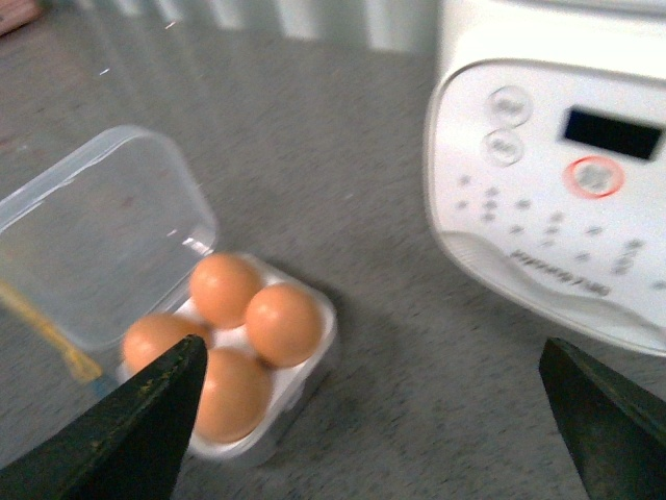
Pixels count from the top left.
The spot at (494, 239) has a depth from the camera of 212 mm.
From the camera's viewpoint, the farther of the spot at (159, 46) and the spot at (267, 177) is the spot at (159, 46).
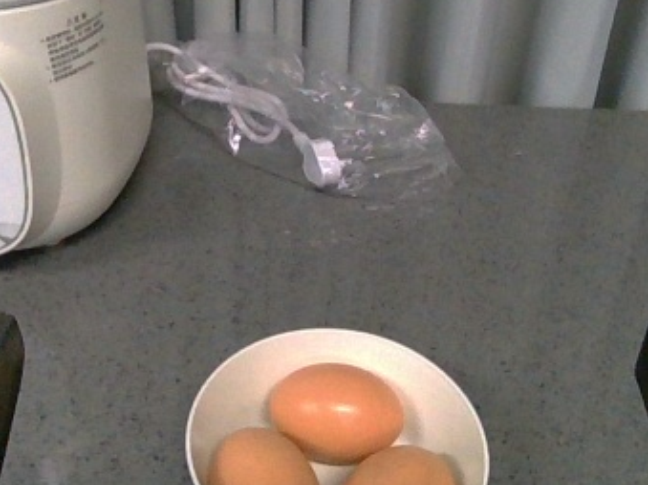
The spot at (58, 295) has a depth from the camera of 435 mm.
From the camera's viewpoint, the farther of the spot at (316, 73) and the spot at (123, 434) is the spot at (316, 73).
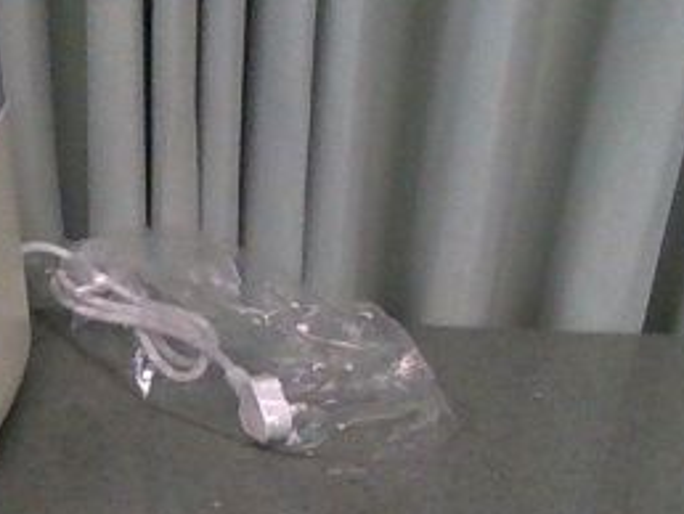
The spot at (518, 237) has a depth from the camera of 702 mm.
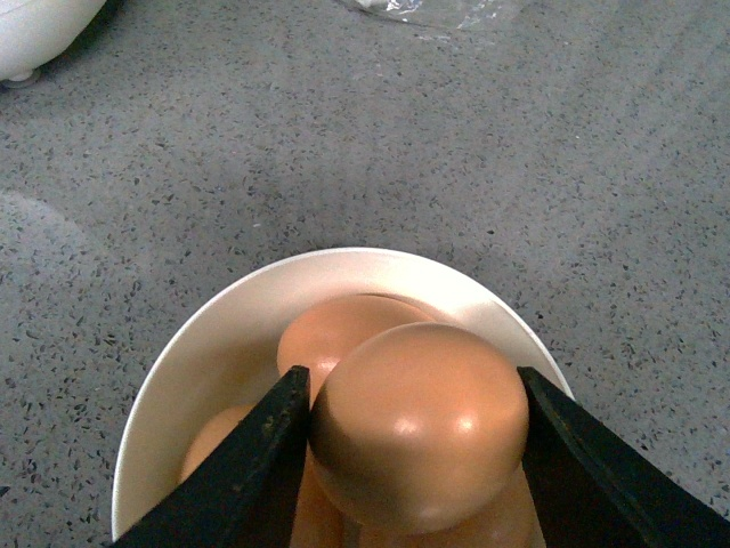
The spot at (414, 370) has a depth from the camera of 84 mm.
